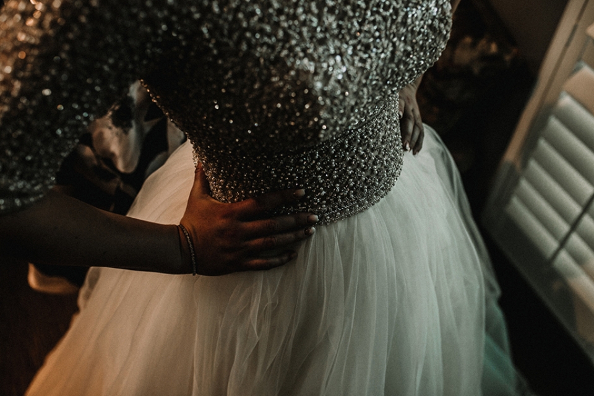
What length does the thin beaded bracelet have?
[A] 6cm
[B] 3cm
A

